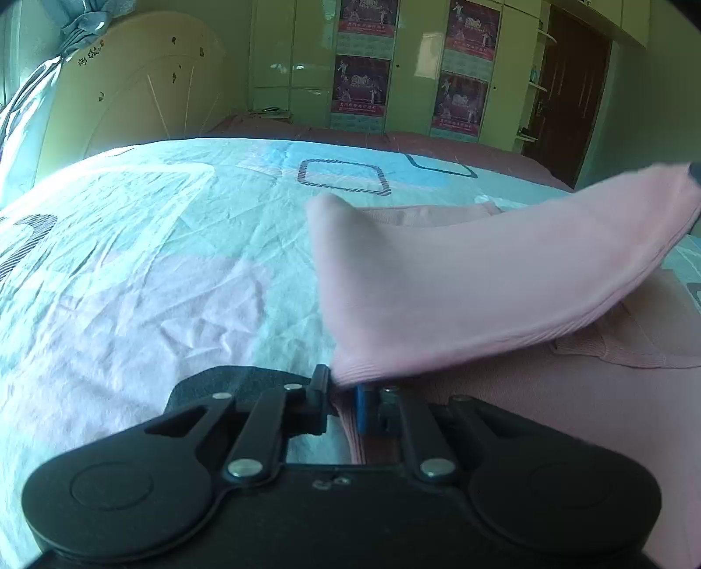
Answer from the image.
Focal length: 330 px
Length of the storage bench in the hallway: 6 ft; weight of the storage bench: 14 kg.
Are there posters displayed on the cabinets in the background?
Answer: Yes, there are.
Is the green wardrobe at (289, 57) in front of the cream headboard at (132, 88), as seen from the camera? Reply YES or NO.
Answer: NO
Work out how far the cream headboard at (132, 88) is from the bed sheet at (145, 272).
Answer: It comes to 95.2 centimetres.
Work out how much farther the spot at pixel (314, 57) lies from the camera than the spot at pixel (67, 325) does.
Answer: Estimated 169.5 centimetres.
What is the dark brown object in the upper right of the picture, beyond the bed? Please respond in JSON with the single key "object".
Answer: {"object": "door"}
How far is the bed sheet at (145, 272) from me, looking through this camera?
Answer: Maybe 20.1 centimetres.
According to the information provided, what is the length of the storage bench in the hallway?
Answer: The storage bench in the hallway is 6 ft long.
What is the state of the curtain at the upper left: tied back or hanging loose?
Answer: Tied back
